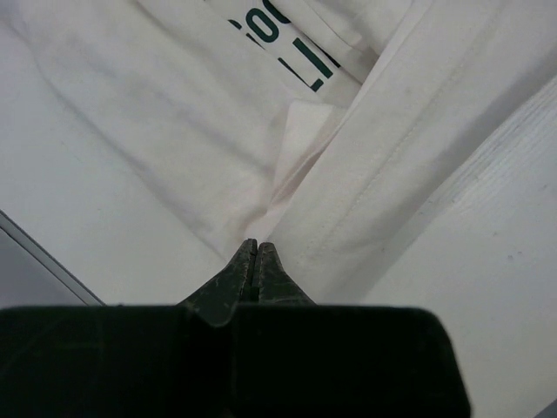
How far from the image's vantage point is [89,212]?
0.23 metres

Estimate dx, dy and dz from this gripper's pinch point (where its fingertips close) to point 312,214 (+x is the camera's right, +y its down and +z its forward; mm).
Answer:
(23, -16, 1)

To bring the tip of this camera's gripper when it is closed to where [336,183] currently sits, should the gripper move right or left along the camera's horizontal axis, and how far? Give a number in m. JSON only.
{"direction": "right", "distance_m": 0.034}

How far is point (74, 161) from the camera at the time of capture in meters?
0.23

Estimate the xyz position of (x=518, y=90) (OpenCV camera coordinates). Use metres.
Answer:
(0.113, -0.056, 0.154)

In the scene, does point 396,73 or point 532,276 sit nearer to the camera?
point 396,73

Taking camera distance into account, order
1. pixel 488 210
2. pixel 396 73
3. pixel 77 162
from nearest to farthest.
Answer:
pixel 396 73 → pixel 488 210 → pixel 77 162

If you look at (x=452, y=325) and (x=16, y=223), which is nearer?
(x=452, y=325)

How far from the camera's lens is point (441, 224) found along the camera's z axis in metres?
0.20

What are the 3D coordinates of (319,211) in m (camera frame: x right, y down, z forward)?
(0.021, 0.000, 0.150)

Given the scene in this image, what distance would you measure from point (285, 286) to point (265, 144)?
126 millimetres

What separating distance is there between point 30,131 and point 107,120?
6.1cm

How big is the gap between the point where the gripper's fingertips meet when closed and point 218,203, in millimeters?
70

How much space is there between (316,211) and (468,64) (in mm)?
88

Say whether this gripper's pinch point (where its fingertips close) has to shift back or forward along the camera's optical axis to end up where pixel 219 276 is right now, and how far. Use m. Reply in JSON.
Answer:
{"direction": "back", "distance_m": 0.046}

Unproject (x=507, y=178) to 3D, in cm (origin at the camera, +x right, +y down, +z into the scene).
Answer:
(13.1, -1.9, 18.8)

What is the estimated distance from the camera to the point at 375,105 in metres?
0.15

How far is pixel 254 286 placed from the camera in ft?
0.31

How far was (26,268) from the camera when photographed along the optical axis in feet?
0.82

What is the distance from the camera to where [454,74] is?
14.1cm

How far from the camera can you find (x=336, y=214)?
0.15 m

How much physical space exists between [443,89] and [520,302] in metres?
0.14

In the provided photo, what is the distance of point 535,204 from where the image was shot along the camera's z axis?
0.614ft

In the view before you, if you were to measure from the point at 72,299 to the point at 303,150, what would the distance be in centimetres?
20.3

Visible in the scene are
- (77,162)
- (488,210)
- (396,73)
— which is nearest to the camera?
(396,73)

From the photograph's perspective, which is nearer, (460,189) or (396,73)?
(396,73)

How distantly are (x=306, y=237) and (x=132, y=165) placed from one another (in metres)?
0.14
